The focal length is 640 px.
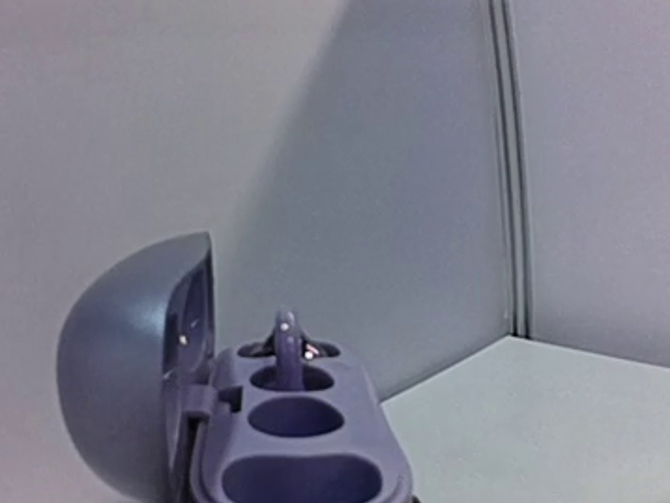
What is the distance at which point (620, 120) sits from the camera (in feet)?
2.727

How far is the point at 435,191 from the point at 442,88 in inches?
5.71

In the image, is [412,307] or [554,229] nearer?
[412,307]

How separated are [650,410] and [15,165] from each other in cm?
73.8

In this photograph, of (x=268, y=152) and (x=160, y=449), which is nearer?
(x=160, y=449)

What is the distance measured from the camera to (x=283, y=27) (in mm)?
678

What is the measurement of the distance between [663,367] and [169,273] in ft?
3.085

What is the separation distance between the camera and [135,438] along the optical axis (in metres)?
0.076

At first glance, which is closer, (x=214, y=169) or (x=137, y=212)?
(x=137, y=212)

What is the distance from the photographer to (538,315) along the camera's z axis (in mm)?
1023

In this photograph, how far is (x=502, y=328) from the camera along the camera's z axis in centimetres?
101.9

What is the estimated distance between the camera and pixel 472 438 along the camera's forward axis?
0.704 metres

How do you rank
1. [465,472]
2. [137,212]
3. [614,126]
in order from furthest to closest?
[614,126]
[465,472]
[137,212]

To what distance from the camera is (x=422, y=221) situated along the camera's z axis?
0.859 meters

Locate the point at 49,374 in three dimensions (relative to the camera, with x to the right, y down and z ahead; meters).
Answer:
(-0.265, 0.120, 0.550)

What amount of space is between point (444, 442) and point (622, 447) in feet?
0.665

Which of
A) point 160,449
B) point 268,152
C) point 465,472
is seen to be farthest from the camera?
point 268,152

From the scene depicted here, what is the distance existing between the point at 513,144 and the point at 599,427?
469 millimetres

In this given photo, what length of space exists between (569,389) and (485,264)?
10.17 inches

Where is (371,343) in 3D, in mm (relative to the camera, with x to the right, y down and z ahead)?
(47, 119, 821)

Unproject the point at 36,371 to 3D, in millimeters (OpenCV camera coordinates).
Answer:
(-274, 116, 541)

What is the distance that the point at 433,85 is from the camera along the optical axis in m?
0.849

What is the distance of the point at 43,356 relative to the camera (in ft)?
1.788
